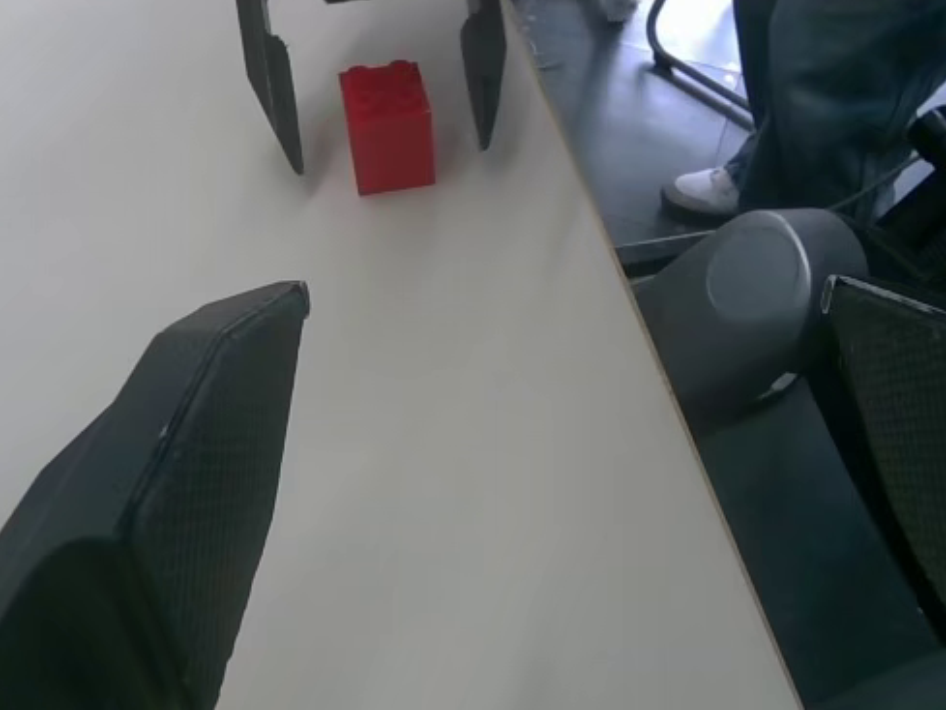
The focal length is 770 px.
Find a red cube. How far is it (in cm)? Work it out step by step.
Position in the image: (387, 101)
Edge pixels: (380, 66), (400, 189)
Apparent size = √((400 − 380)² + (189 − 66)²) = 125 px
Actual size ≈ 4.5 cm
Depth = focal length × actual size / apparent size = 770 × 4.5 / 125 = 27.7 cm
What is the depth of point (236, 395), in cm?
7.5
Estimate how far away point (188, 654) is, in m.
0.06
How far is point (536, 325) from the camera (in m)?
0.25
